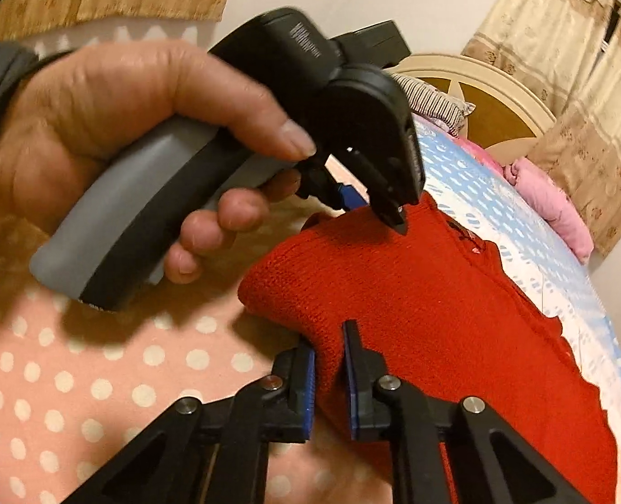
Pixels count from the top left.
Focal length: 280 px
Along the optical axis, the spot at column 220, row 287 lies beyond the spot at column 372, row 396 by 2.6 inches.
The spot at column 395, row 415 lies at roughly 2.5 inches from the camera.
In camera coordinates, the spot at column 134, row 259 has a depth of 3.1 inches.
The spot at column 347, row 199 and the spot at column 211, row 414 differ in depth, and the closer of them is the spot at column 211, row 414.
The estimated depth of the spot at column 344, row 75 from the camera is 3.5 inches.
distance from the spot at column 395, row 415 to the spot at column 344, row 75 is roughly 4.5 inches
